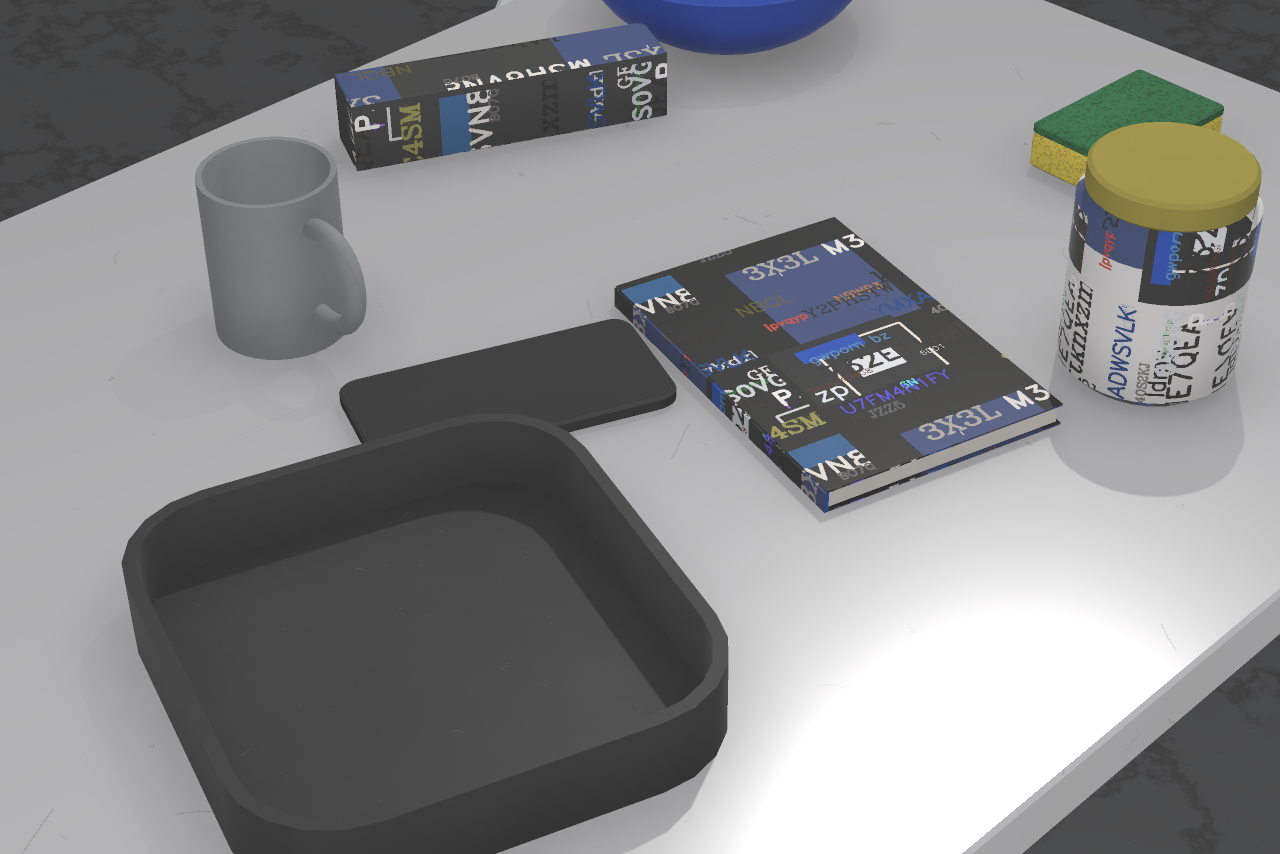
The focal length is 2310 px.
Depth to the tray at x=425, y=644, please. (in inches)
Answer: About 38.1 inches.
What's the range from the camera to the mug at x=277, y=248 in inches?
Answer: About 43.4 inches.
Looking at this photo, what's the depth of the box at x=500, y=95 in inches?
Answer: About 50.7 inches.
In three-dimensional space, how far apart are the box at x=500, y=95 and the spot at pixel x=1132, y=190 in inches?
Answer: About 15.5 inches.
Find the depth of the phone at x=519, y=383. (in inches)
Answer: About 43.6 inches.
